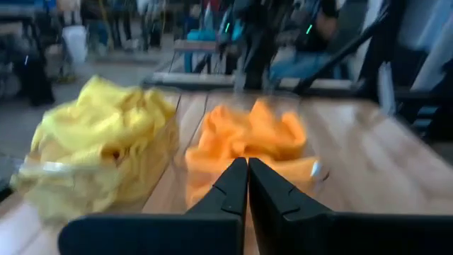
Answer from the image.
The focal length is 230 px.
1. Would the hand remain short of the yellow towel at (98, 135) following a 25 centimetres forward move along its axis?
nope
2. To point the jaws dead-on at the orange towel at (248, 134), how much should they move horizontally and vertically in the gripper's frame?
The gripper should go 1.8 centimetres to the right and 6.5 centimetres down.
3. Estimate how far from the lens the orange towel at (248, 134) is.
It's roughly 33.2 centimetres from the lens.
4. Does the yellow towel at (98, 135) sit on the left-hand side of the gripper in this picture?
yep
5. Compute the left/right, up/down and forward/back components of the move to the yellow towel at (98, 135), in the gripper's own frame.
Measured from the fingertips in the gripper's own frame, the yellow towel at (98, 135) lies 16.4 centimetres to the left, 4.3 centimetres down and 15.2 centimetres forward.
